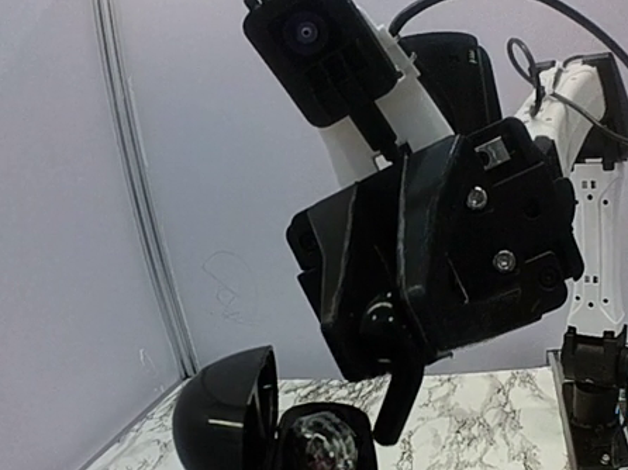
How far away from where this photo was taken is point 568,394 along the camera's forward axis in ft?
1.909

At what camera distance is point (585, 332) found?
477 millimetres

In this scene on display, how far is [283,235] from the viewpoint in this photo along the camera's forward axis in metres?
0.850

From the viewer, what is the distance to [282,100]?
0.787 m

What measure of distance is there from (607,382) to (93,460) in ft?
2.514

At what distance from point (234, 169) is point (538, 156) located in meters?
0.737

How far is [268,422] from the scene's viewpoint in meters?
0.085

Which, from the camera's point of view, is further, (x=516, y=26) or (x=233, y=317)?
(x=233, y=317)

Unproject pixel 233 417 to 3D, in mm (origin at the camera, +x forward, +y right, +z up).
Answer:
(72, -13, -29)

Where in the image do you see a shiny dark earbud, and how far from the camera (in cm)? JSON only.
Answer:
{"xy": [324, 460], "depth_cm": 7.0}

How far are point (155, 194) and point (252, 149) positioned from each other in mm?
243

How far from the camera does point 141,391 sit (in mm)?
851

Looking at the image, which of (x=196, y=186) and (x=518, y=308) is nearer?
(x=518, y=308)

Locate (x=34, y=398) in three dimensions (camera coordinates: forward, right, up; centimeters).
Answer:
(62.6, -44.1, -25.0)

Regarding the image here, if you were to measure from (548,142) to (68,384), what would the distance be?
76.5 centimetres

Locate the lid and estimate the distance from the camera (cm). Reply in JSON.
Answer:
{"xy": [220, 432], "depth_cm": 7.0}

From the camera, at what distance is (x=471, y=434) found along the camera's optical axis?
1.868 feet

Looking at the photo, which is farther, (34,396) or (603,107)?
(34,396)

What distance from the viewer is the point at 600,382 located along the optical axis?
0.469 meters
